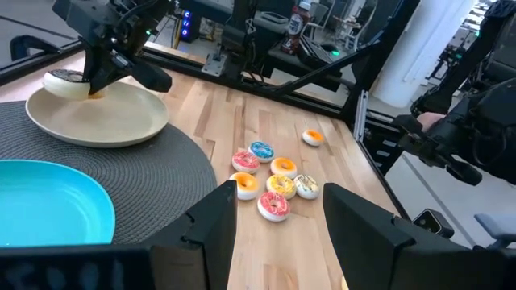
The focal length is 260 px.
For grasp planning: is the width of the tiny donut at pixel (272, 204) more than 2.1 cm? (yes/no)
yes

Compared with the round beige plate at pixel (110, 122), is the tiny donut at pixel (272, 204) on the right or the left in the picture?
right

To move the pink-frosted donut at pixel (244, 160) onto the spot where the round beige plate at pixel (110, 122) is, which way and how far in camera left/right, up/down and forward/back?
left 22 cm, up 6 cm, back 1 cm

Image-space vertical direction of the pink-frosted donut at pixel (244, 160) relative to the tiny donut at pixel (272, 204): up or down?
up

